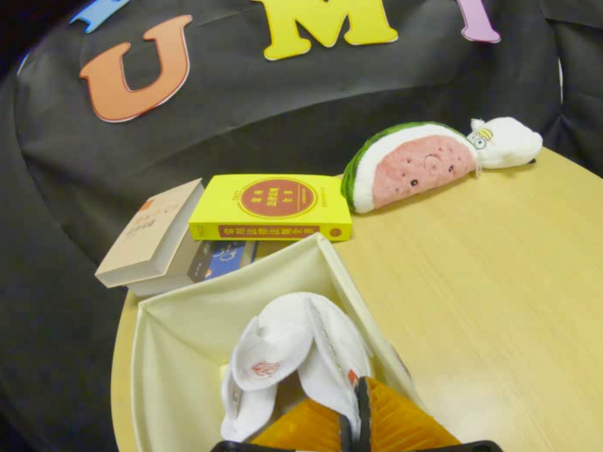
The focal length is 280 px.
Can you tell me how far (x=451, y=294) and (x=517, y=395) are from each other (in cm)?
17.2

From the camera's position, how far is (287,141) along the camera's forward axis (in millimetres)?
692

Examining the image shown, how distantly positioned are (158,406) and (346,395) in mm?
183

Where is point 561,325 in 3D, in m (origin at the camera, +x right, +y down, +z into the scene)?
(0.298, 0.129, 0.198)

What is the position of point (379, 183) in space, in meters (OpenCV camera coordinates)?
(0.130, -0.085, 0.461)

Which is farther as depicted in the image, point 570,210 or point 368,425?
point 570,210

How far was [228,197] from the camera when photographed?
48.0cm

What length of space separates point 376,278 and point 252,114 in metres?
0.537

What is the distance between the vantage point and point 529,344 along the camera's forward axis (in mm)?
201

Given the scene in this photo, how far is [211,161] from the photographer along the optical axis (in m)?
0.683

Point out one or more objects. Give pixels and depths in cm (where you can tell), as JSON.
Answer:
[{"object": "white plush", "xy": [504, 142], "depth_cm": 46.5}, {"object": "white shoe", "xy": [287, 354]}, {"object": "open cream storage box", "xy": [183, 345], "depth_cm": 25.9}, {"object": "wooden table", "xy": [540, 284], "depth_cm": 26.0}, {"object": "watermelon plush", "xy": [409, 167], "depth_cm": 45.2}]

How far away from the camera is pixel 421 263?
1.216ft

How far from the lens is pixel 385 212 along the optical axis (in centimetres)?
50.8

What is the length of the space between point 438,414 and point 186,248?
437 mm

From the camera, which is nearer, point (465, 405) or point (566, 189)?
point (465, 405)

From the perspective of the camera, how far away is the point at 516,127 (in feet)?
1.504

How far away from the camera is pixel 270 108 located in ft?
2.090
